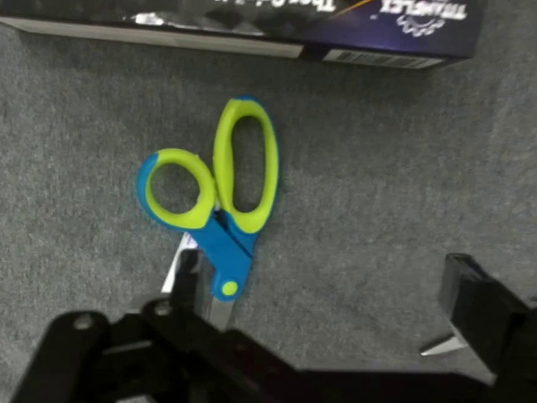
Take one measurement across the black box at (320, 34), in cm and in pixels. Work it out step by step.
Real span ≈ 23.1 cm
Opposite edges: (45, 34), (479, 34)
Apparent span = 479 - 45 = 434 px
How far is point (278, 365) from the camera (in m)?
0.088
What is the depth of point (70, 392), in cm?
8.5
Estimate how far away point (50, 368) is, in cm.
9.2
